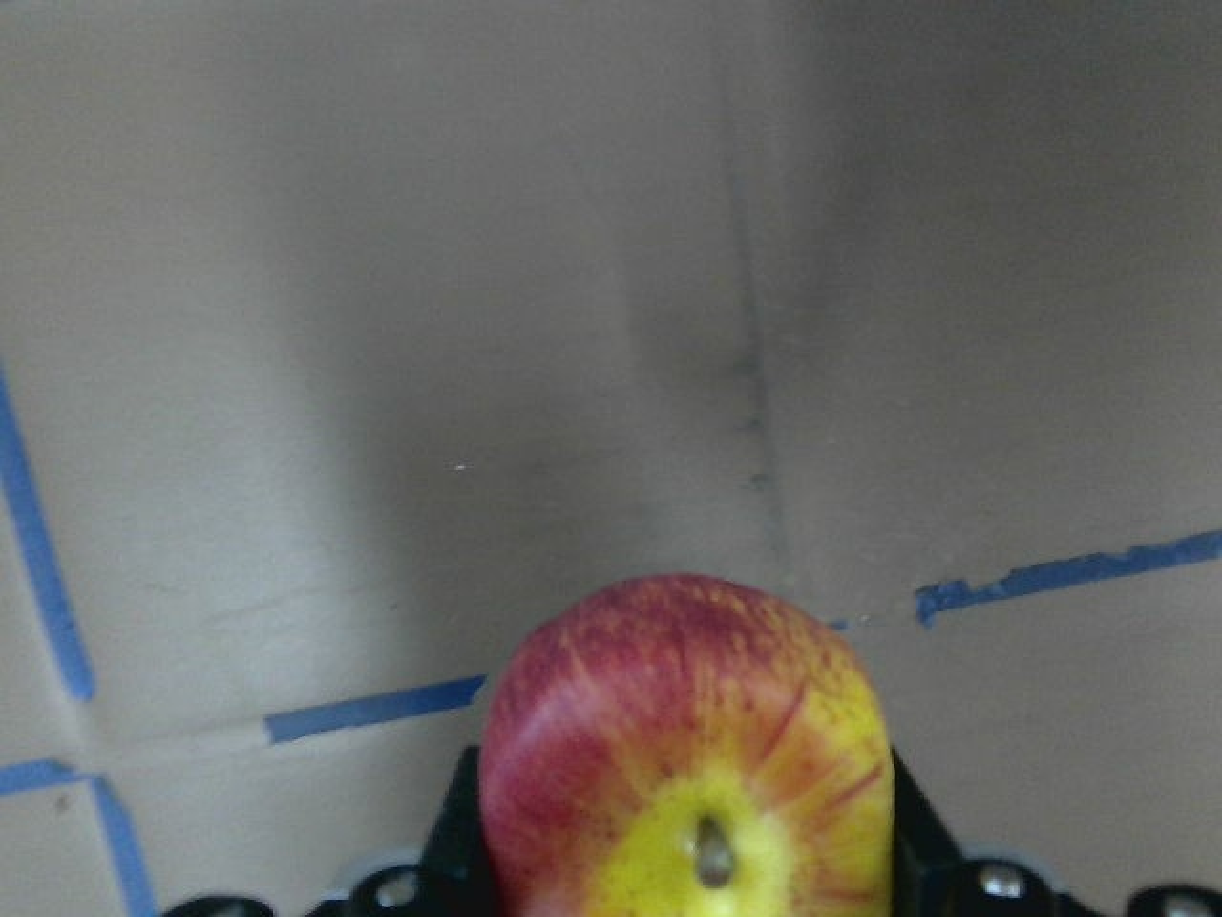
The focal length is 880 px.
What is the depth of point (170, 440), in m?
0.277
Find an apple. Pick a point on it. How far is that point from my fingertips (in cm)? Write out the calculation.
Where the fingertips would meet: pixel (684, 779), depth ≈ 16.0 cm
Apple: pixel (684, 753), depth ≈ 12.5 cm
Forward = object depth - fingertip depth = 12.5 - 16.0 = -3.5 cm
Right of the fingertips ≈ -0.3 cm
Down from the fingertips ≈ -1.7 cm
Straight-line distance = √(forward² + right² + down²) = √((-3.5)² + (-0.3)² + (-1.7)²) = 3.9 cm
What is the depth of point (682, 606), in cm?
14.2
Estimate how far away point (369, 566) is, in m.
0.289
